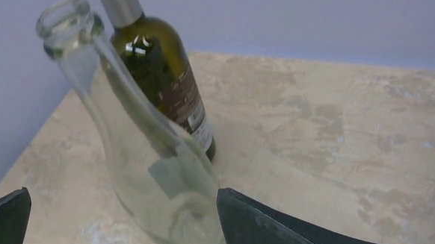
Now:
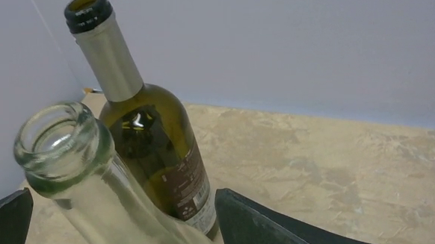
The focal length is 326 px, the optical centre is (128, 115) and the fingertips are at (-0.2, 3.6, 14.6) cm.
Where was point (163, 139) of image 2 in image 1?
[160, 62]
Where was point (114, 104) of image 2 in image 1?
[119, 31]
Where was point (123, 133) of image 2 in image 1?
[127, 57]
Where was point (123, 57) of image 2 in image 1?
out of view
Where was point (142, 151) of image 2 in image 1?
[142, 72]
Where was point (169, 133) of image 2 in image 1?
[165, 57]
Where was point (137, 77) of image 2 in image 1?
[136, 4]
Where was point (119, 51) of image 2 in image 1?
out of view
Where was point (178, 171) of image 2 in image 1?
[172, 90]
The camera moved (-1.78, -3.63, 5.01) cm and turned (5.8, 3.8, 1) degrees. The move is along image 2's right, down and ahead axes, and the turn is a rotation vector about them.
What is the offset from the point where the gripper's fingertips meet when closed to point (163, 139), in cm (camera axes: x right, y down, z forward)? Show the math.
Match in image 1: (160, 62)
Lens distortion: small
With the camera's turn undone = (160, 62) rotated by (-5.8, -3.8, -1) degrees = (137, 95)
Disparity in y = 95 - 139 = -44 px
Pixels from centre = 95 - 115 = -20 px
Depth = (focal length * move down - pixels from centre * move ahead) / disparity = (326 * (-3.63) - (-20) * 5.01) / (-44) = (-1183.38 - (-100.2)) / (-44) = -1083.18 / (-44) = 24.6 cm
Right of the camera = (x - centre x) * depth / focal length = (163 - 128) * 24.6 / 326 = 2.6 cm
Down from the camera = (y - centre y) * depth / focal length = (139 - 115) * 24.6 / 326 = 1.8 cm
From the fingertips = (right, down, depth) - fingertips = (2.6, 1.8, 24.6) - (-0.2, 3.6, 14.6) = (2.8, -1.8, 10.0) cm
Between the fingers? no
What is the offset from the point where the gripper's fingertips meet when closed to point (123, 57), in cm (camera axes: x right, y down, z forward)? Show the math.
Match in image 1: out of view, so can't triangulate
Depth by eye ≈ 20.8 cm
Right of the camera = (x - centre x) * depth / focal length = (123 - 128) * 20.8 / 326 = -0.3 cm
Down from the camera = (y - centre y) * depth / focal length = (57 - 115) * 20.8 / 326 = -3.7 cm
From the fingertips = (right, down, depth) - fingertips = (-0.3, -3.7, 20.8) - (-0.2, 3.6, 14.6) = (-0.1, -7.3, 6.2) cm
Between the fingers? no
